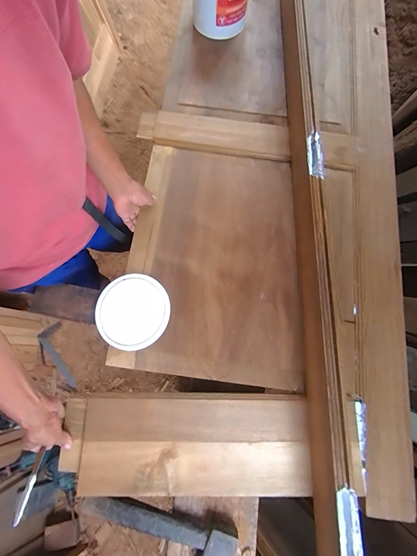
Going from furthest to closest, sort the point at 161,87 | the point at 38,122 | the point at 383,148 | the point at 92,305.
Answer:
1. the point at 161,87
2. the point at 383,148
3. the point at 92,305
4. the point at 38,122

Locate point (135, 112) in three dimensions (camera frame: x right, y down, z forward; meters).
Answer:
(-0.439, -0.996, 1.510)

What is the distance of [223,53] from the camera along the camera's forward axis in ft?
2.566

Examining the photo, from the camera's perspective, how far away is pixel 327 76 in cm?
76.7

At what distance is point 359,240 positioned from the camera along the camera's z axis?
0.655 metres

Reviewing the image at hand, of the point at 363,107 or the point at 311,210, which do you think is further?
the point at 363,107

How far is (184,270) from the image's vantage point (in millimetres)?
620

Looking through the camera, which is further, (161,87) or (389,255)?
(161,87)

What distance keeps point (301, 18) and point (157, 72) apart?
1.277 metres

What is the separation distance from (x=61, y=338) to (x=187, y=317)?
92.0 cm

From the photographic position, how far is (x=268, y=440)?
1.755 feet

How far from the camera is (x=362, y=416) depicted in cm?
55.7

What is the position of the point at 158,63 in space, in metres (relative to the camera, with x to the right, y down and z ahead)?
(-0.324, -1.377, 1.616)

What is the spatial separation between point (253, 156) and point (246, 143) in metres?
0.047

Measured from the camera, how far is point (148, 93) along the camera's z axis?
156.0 centimetres

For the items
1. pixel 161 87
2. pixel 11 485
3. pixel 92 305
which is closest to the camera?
pixel 92 305

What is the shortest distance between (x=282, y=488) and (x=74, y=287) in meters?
0.640

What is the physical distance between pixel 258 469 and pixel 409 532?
0.382 m

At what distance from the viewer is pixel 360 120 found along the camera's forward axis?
0.747m

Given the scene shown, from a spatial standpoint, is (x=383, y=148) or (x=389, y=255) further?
(x=383, y=148)

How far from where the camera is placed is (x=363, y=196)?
670 millimetres

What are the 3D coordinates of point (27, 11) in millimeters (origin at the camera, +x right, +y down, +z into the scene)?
(-133, -196, 185)

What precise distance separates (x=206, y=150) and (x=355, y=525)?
866 millimetres
